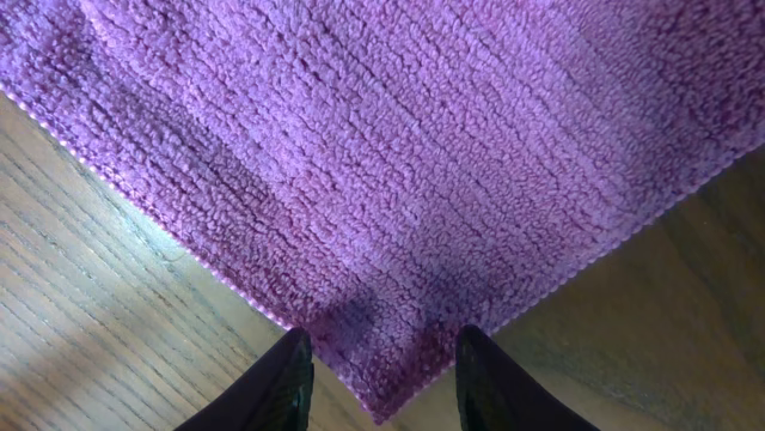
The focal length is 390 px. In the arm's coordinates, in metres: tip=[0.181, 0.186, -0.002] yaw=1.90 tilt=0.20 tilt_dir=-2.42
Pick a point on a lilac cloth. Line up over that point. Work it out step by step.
Lilac cloth: at (397, 156)
Going straight down, the gripper lands at: (381, 336)
Error right in the image ≈ 0.004 m
Error up in the image ≈ 0.047 m
Image right, in the arm's axes = (cos(yaw), sin(yaw)) = (cos(1.90), sin(1.90)) = (-0.323, 0.946)
Image up, in the arm's axes = (-sin(yaw), cos(yaw)) = (-0.946, -0.323)
Move = error right * image right + error up * image up = 0.004 * (-0.323, 0.946) + 0.047 * (-0.946, -0.323) = (-0.046, -0.011) m
Target = tip + move = (0.181, 0.186) + (-0.046, -0.011) = (0.135, 0.175) m
Distance to move = sqrt((-0.046)^2 + (-0.011)^2) = 0.047 m
Lined up before moving (within 0.02 m)? 0.047 >= 0.02, so no
